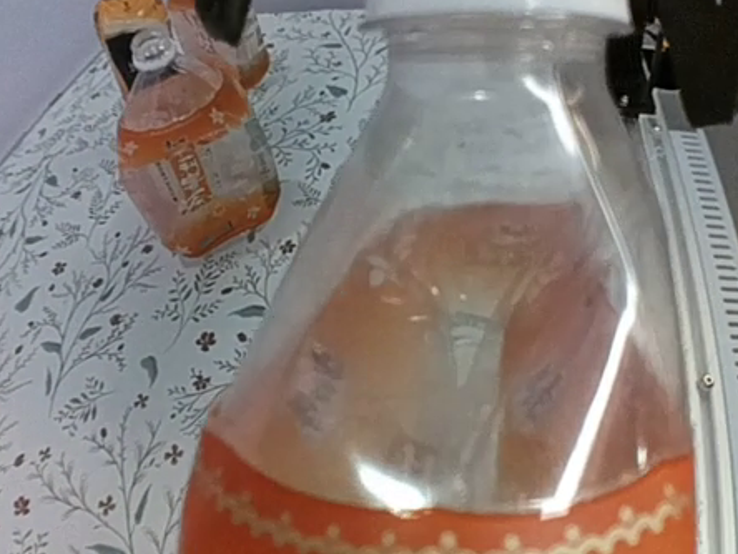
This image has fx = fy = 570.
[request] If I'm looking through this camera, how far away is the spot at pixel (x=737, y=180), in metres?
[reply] 0.441 m
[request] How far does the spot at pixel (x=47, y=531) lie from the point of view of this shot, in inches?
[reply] 13.2 in
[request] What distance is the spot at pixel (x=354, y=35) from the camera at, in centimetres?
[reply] 68.6 cm
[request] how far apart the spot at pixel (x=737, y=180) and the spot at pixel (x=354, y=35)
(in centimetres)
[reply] 49.0 cm
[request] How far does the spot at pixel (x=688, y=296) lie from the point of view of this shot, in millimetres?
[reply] 378 mm
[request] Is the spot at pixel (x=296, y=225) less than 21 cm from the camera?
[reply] Nope
